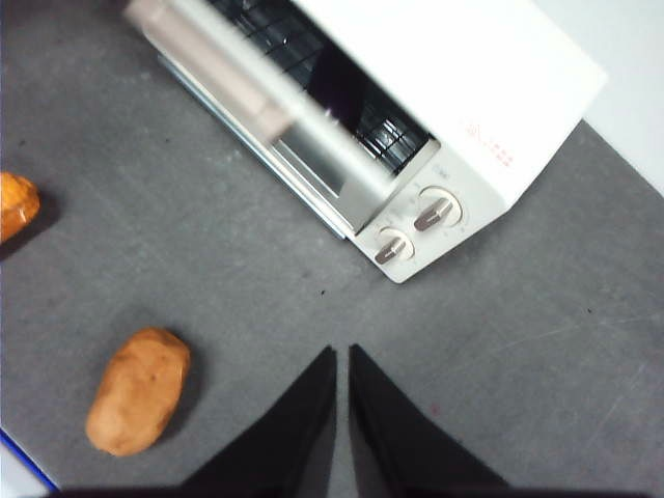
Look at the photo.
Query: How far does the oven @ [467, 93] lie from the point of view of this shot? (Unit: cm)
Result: That's 33.9 cm.
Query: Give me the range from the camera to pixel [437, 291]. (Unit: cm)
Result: About 51.6 cm.
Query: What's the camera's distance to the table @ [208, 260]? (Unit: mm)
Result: Roughly 437 mm from the viewpoint.
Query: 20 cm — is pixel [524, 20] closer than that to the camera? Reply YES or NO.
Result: NO.
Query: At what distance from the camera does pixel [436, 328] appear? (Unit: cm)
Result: Somewhere near 49.7 cm.
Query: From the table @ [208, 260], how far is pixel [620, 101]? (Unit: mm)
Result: Straight line: 629 mm.
